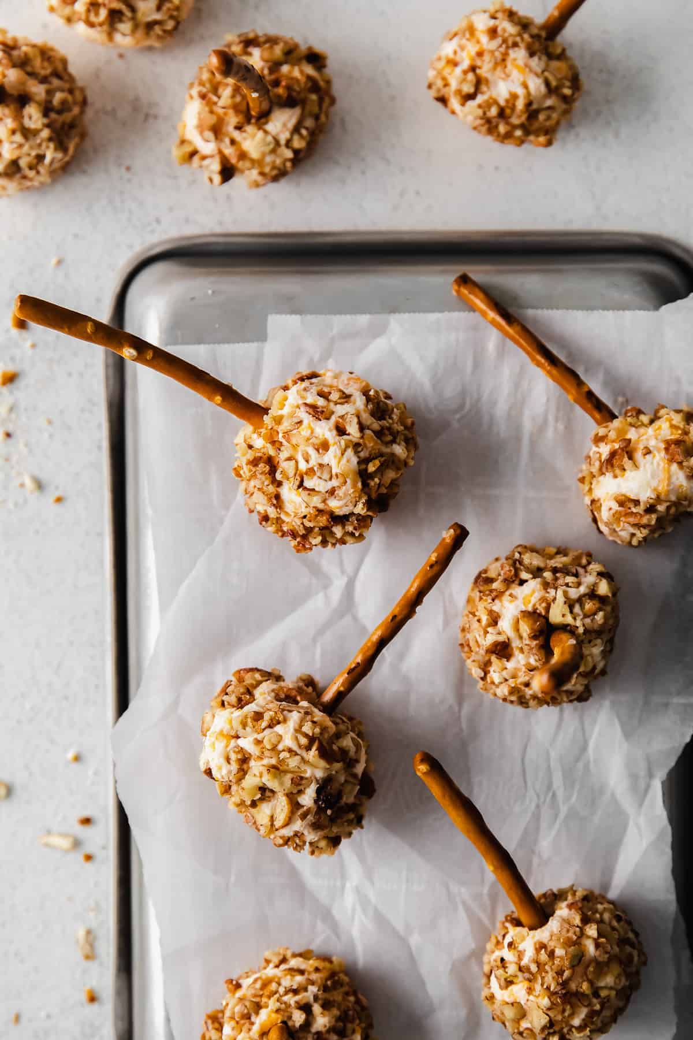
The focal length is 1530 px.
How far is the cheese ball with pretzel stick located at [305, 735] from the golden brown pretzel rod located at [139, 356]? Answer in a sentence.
Measured point to point, the cheese ball with pretzel stick located at [305, 735] and the golden brown pretzel rod located at [139, 356] are 0.088 m apart.
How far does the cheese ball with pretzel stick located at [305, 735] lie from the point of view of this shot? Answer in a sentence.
The photo places the cheese ball with pretzel stick located at [305, 735] at a depth of 0.327 m.
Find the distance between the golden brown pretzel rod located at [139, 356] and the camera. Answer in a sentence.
The distance from the camera to the golden brown pretzel rod located at [139, 356] is 0.325 m.
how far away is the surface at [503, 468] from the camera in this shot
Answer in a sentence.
The distance from the camera to the surface at [503, 468] is 0.354 m.
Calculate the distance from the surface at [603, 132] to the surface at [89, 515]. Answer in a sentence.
The 3D distance between the surface at [603, 132] and the surface at [89, 515] comes to 0.155 m.
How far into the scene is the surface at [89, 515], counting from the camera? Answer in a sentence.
The camera is separated from the surface at [89, 515] by 0.370 m.
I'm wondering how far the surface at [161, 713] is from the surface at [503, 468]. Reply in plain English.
Straight-line distance, the surface at [503, 468] to the surface at [161, 713]: 0.097 m.
